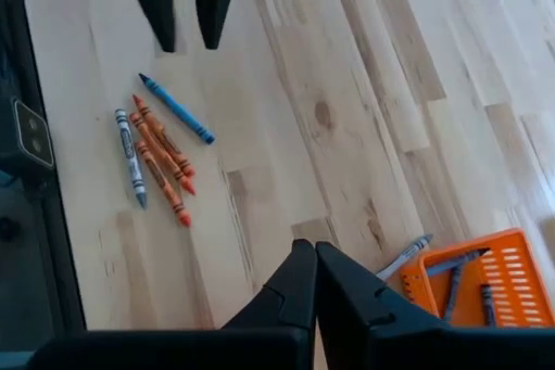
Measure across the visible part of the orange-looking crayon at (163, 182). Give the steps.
Real size ≈ 8.7 cm
Opposite edges: (138, 141), (190, 226)
Apparent size = sqrt((190 - 138)^2 + (226 - 141)^2) = 100 px
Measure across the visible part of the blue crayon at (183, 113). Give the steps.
Real size ≈ 9.2 cm
Opposite edges: (139, 73), (213, 141)
Apparent size = sqrt((213 - 139)^2 + (141 - 73)^2) = 100 px
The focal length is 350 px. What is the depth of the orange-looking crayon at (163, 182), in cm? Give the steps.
Depth = focal length * real size / apparent size = 350 * 8.7 / 100 = 30.4 cm
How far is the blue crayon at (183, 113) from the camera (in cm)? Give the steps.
Depth = focal length * real size / apparent size = 350 * 9.2 / 100 = 32.2 cm
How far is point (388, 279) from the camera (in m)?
0.336
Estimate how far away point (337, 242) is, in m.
0.335
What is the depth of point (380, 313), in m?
0.063
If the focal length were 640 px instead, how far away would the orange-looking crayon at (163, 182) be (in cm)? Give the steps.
Depth = focal length * real size / apparent size = 640 * 8.7 / 100 = 55.7 cm
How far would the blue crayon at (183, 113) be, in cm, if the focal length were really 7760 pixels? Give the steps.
Depth = focal length * real size / apparent size = 7760 * 9.2 / 100 = 713.9 cm
